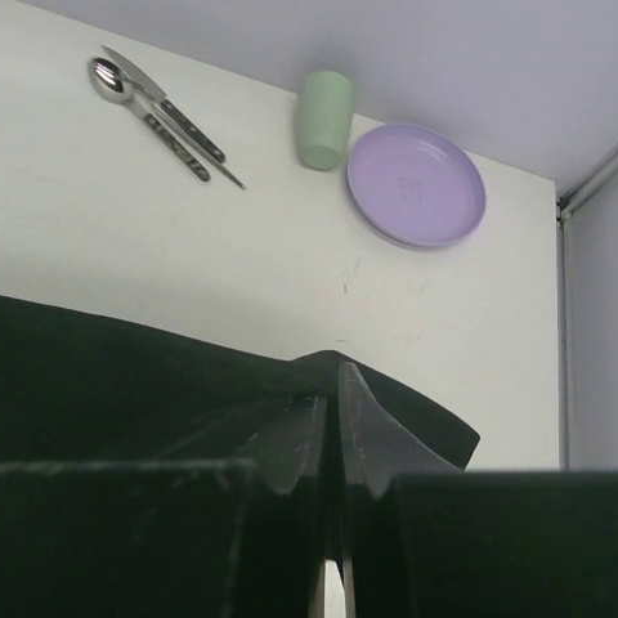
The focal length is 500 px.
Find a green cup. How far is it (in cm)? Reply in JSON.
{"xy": [325, 110], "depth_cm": 63.1}
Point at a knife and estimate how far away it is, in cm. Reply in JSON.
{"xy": [135, 74], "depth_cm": 65.5}
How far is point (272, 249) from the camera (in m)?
0.608
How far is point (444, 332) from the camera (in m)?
0.621
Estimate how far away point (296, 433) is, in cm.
9.2
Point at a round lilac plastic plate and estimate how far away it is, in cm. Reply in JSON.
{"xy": [416, 186], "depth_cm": 69.4}
